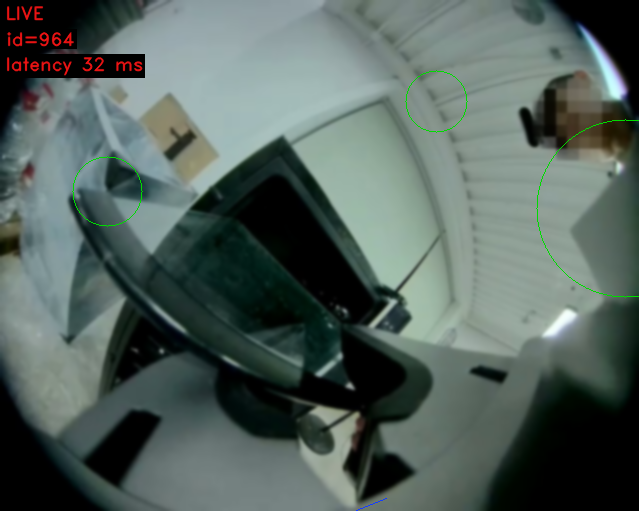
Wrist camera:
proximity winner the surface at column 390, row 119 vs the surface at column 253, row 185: surface at column 253, row 185
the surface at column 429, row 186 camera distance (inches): 55
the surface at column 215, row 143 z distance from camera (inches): 22
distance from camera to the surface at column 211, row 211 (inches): 6
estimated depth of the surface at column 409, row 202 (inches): 54
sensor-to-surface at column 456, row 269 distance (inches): 74
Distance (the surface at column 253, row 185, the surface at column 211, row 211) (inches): 2
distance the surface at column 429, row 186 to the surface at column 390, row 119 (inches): 33
